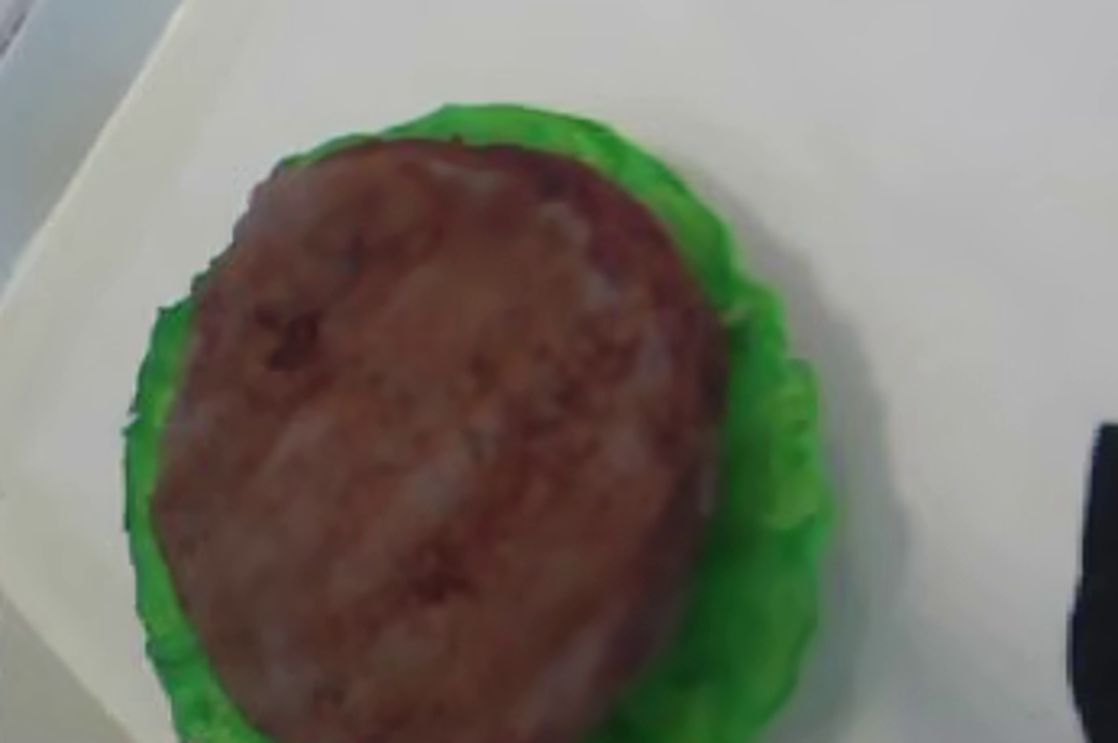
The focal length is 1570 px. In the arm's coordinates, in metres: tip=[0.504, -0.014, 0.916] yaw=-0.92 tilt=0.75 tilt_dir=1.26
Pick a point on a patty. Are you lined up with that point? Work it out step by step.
Patty: pixel (441, 479)
Spot straight below the gripper: (924, 538)
Error right in the picture ≈ -0.049 m
Error up in the picture ≈ 0.006 m
Picture right, in the arm's axes = (cos(yaw), sin(yaw)) = (cos(-0.92), sin(-0.92)) = (0.606, -0.796)
Picture up, in the arm's axes = (-sin(yaw), cos(yaw)) = (0.796, 0.606)
Move = error right × picture right + error up × picture up = -0.049 × (0.606, -0.796) + 0.006 × (0.796, 0.606) = (-0.025, 0.043) m
Target = tip + move = (0.504, -0.014) + (-0.025, 0.043) = (0.479, 0.029) m
Distance to move = √((-0.025)² + 0.043²) = 0.050 m
Lined up (within 0.02 m)? 0.050 ≥ 0.02, so no
